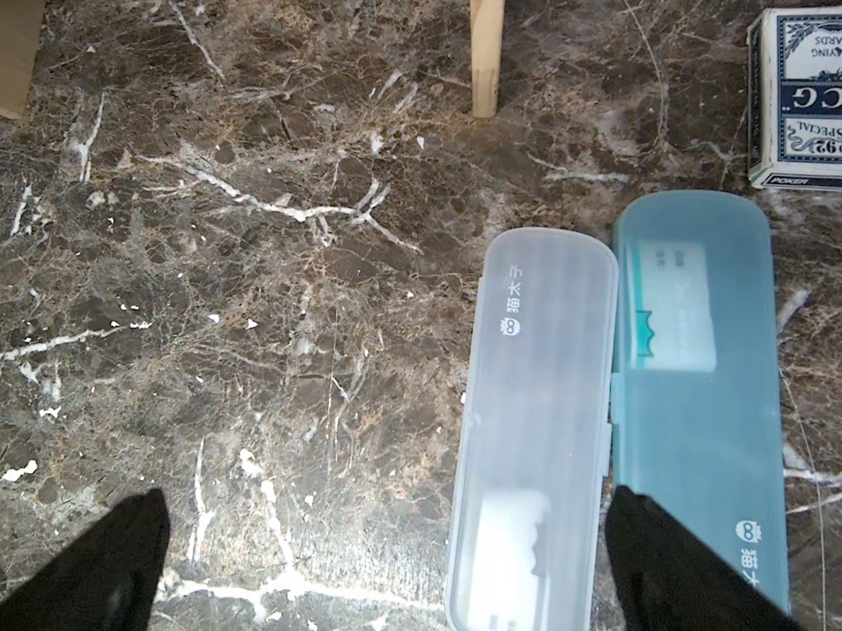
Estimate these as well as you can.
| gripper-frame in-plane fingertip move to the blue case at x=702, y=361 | 0.170 metres right, 0.069 metres down |
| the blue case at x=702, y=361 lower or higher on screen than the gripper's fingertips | higher |
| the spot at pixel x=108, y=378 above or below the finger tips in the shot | above |
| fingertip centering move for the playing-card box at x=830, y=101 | 0.240 metres right, 0.046 metres up |
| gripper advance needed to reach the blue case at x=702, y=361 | 0.133 metres |
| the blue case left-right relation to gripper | right |
